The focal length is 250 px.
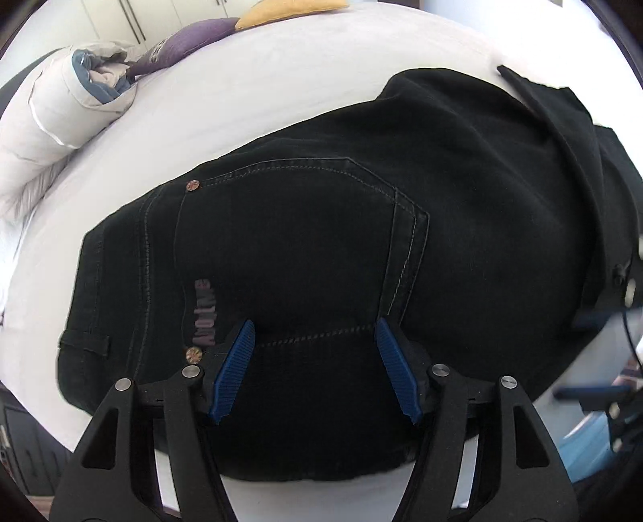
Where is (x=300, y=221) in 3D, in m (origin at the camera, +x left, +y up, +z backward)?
(0.011, 0.025, -0.143)

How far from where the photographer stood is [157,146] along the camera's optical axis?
0.259 meters

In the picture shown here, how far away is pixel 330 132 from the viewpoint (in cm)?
17.5

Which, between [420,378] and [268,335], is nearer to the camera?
[420,378]

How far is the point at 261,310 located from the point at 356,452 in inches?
3.73

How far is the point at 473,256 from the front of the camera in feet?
0.435

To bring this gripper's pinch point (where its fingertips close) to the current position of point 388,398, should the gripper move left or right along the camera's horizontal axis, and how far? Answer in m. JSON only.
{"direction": "right", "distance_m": 0.035}

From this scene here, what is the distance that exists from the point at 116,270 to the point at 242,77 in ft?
1.119

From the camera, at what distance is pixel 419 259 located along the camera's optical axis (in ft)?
0.439

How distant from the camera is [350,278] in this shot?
0.136m

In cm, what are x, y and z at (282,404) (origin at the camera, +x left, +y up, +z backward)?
(2.0, -7.5, -11.7)

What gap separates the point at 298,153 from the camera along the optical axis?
160 mm

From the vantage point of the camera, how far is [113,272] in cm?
14.1

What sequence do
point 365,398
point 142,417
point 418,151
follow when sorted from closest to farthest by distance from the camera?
1. point 142,417
2. point 365,398
3. point 418,151

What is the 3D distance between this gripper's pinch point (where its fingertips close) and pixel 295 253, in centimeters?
4.4

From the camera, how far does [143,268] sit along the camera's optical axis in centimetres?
14.1

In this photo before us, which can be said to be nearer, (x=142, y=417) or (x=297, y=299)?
(x=142, y=417)

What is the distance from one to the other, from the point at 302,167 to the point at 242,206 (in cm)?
4.6

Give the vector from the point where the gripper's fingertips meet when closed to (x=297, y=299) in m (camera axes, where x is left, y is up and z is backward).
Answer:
(0.012, 0.016, -0.004)

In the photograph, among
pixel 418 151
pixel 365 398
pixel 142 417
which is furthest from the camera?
pixel 418 151

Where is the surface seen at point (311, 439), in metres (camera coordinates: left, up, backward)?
(0.004, -0.093, -0.108)

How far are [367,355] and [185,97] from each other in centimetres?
47.4

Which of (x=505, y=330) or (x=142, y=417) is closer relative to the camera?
(x=142, y=417)

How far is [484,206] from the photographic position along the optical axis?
0.464ft

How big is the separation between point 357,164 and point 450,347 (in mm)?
129

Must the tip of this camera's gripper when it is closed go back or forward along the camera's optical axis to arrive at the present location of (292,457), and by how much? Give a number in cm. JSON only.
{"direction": "back", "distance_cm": 2.7}
